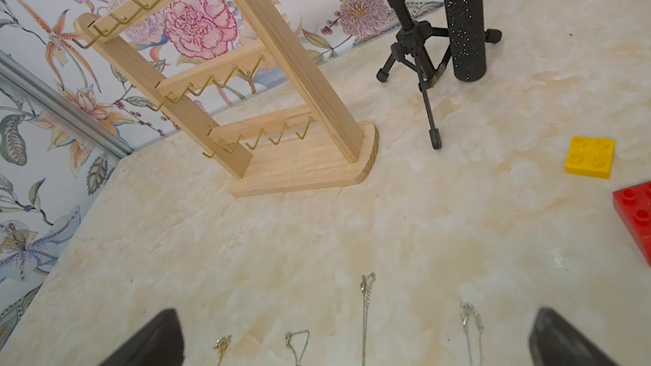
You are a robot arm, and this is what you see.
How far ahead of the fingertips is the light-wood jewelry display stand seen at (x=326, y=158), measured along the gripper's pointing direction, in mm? The light-wood jewelry display stand seen at (x=326, y=158): 345 mm.
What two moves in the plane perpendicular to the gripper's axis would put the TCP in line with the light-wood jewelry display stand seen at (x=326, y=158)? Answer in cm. Aligning the claw with the light-wood jewelry display stand seen at (x=326, y=158) in the tool frame takes 4.2 cm left and 15.3 cm down.
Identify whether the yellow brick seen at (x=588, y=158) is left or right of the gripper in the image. That's right.
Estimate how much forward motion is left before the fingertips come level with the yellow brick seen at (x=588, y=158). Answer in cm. Approx. 19.8 cm.
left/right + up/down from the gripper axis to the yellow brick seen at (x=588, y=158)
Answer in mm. Aligning the claw with the yellow brick seen at (x=588, y=158) in gripper coordinates takes 195 mm right and 66 mm down.
